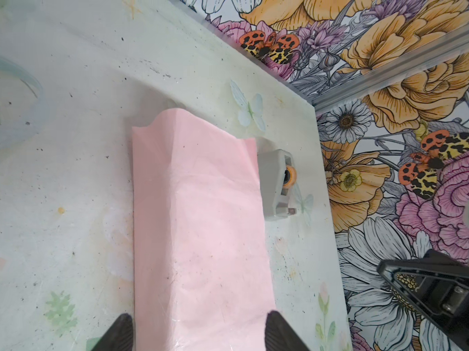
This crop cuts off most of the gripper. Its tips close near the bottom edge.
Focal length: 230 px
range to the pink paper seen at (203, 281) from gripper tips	12 centimetres
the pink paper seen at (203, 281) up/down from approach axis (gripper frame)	down 7 centimetres
